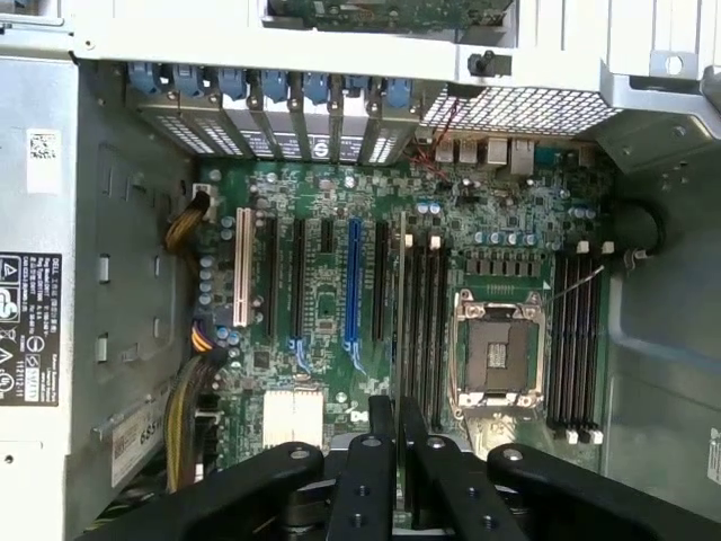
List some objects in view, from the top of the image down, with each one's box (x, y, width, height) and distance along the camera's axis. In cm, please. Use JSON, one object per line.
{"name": "green motherboard", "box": [195, 147, 420, 322], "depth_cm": 34.1}
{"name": "black yellow cable bundle", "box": [164, 192, 47, 82], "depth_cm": 26.5}
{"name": "white PCI slot", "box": [233, 209, 22, 118], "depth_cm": 32.1}
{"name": "black RAM slot", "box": [266, 218, 13, 120], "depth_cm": 32.7}
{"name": "blue PCIe slot", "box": [344, 219, 21, 155], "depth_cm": 33.2}
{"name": "black RAM slot", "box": [291, 219, 15, 120], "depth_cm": 33.1}
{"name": "black RAM slot", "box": [320, 219, 15, 35], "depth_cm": 33.1}
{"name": "black RAM slot", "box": [372, 221, 18, 121], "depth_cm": 33.2}
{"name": "black RAM slot", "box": [401, 247, 16, 150], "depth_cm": 34.4}
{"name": "black RAM slot", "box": [429, 249, 19, 184], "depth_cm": 34.4}
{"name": "black yellow cable bundle", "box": [164, 347, 64, 146], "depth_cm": 25.8}

